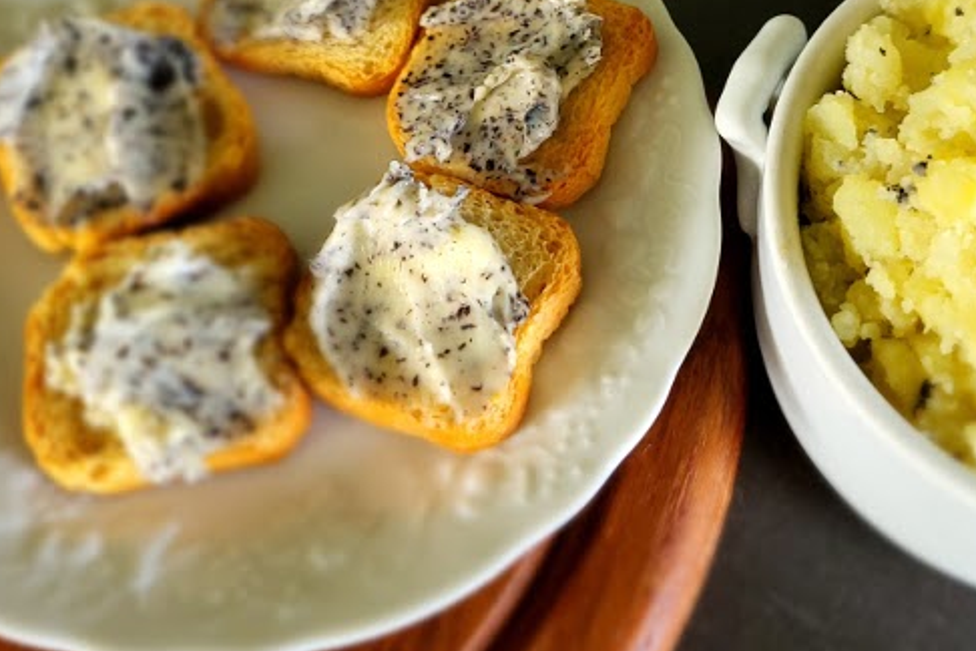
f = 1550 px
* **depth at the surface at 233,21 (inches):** 14.8
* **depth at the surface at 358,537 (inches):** 12.3
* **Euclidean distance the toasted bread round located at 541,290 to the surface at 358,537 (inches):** 2.4
